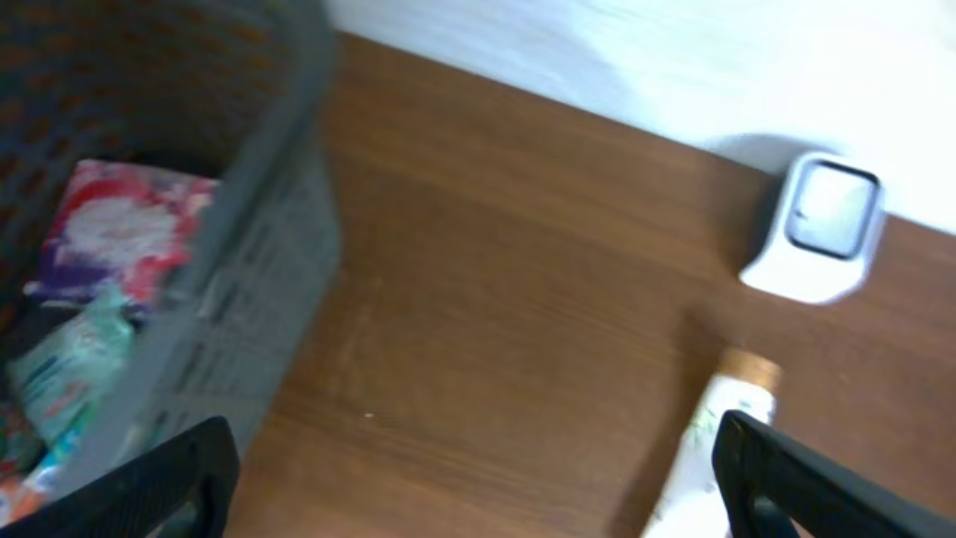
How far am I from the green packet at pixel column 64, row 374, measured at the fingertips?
roughly 0.41m
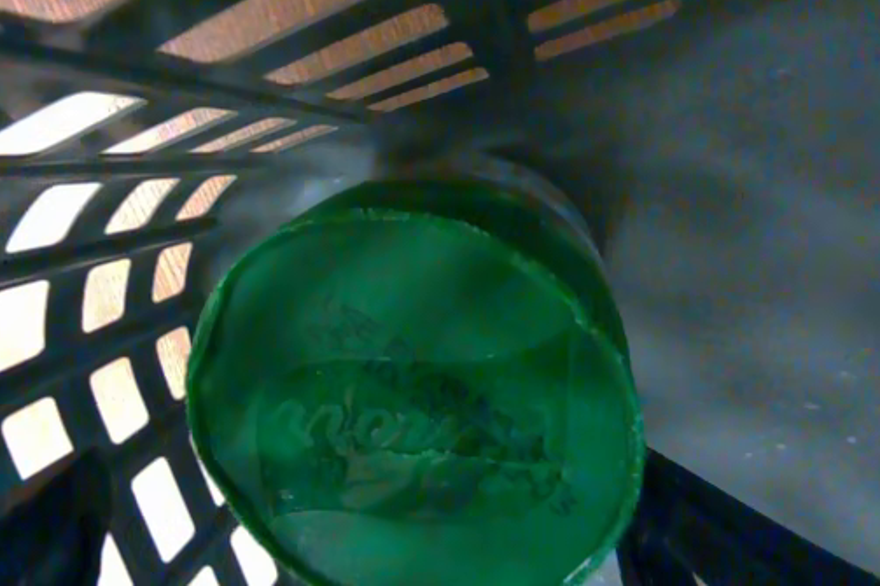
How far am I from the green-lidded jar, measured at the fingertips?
roughly 0.02m
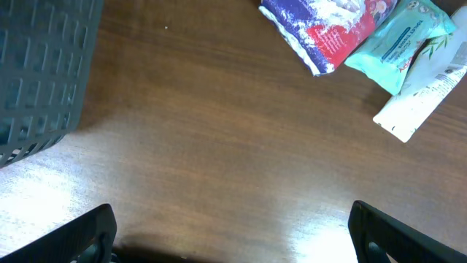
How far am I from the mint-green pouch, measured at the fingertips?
roughly 0.36m
